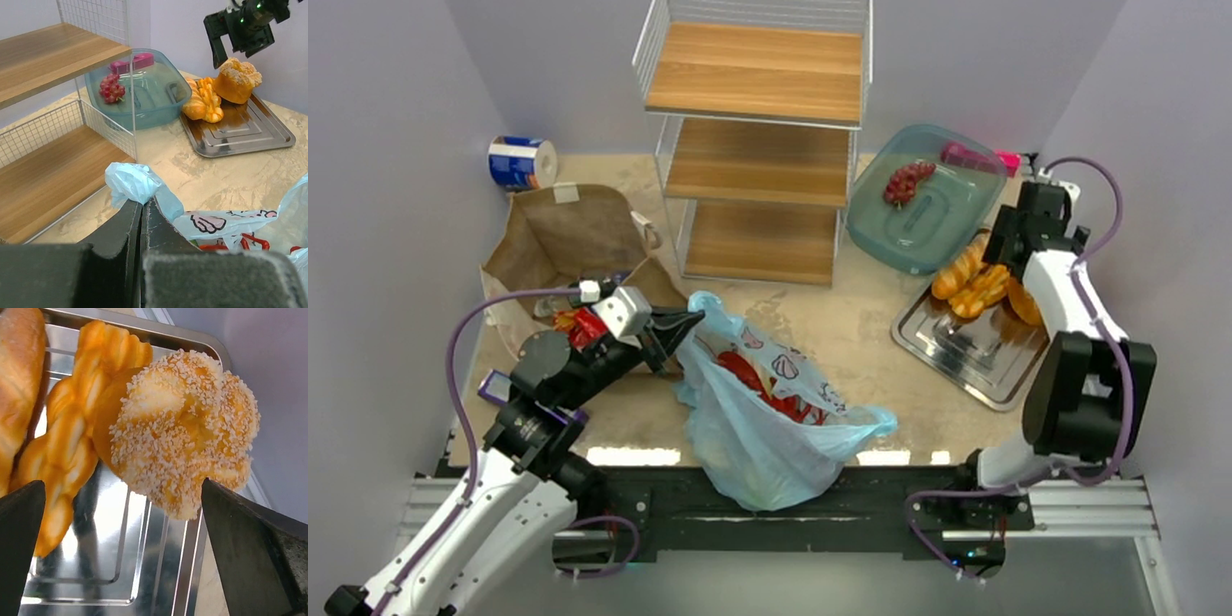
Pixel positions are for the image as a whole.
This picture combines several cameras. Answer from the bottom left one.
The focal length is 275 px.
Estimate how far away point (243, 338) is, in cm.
24.3
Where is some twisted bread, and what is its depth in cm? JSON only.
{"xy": [70, 431], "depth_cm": 23.6}
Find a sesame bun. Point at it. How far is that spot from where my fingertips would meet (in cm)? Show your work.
Where the fingertips would meet: pixel (122, 486), depth ≈ 14.9 cm
Sesame bun: pixel (185, 431), depth ≈ 18.5 cm
Forward = object depth − fingertip depth = 18.5 − 14.9 = 3.6 cm
Right of the fingertips ≈ 4.2 cm
Down from the fingertips ≈ -3.2 cm
Straight-line distance = √(forward² + right² + down²) = √(3.6² + 4.2² + (-3.2)²) = 6.4 cm
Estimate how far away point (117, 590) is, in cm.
28.1
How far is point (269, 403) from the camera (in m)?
0.26
